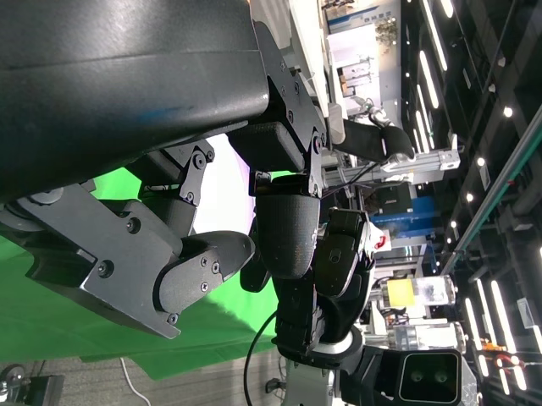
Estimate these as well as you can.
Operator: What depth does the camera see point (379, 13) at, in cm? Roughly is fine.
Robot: 559cm.
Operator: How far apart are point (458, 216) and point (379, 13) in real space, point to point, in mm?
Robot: 3613mm.
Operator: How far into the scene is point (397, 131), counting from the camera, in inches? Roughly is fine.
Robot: 83in.
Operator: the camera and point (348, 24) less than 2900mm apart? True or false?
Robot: False.
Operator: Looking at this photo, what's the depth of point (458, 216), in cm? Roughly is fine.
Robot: 507cm.
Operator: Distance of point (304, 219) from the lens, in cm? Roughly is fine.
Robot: 13cm.
